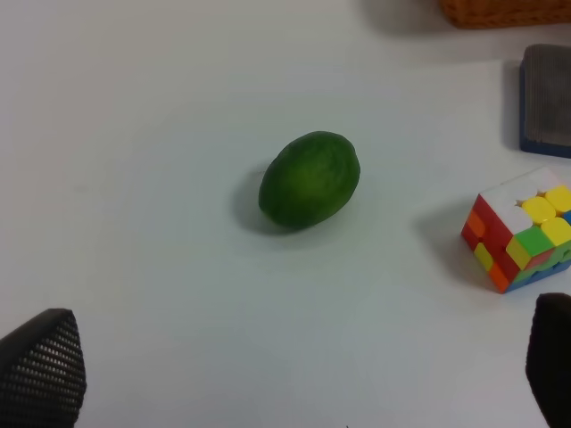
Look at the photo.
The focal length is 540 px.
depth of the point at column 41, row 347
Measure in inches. 4
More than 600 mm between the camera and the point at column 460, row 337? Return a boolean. False
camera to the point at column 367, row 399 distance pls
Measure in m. 0.24
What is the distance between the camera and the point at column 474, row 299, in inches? 10
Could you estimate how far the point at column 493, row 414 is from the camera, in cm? 24
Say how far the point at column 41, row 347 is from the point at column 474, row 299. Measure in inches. 8
